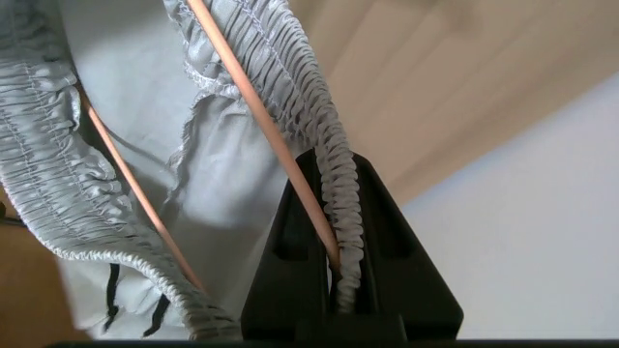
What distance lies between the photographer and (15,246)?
832mm

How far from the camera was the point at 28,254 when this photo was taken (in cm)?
83.6

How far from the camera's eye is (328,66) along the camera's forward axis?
33.70 inches
